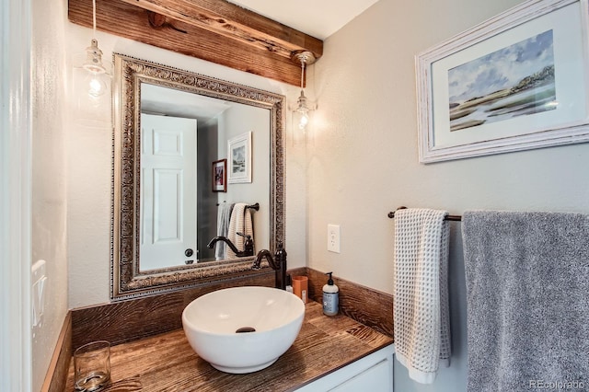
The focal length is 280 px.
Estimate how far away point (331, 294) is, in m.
1.222
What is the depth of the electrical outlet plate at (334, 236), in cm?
131.7
